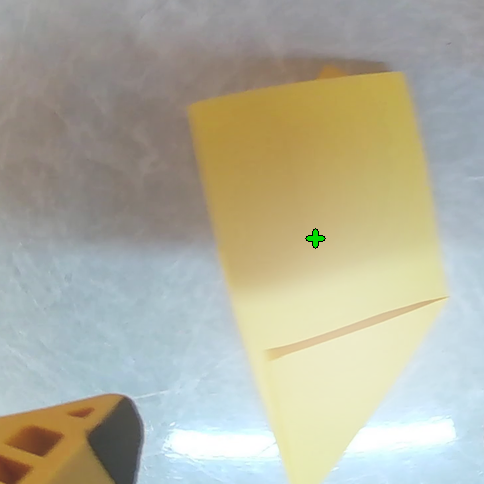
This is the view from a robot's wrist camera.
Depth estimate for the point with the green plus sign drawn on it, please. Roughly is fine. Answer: I'd say 7 inches.
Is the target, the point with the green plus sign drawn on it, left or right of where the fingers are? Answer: The answer is right.
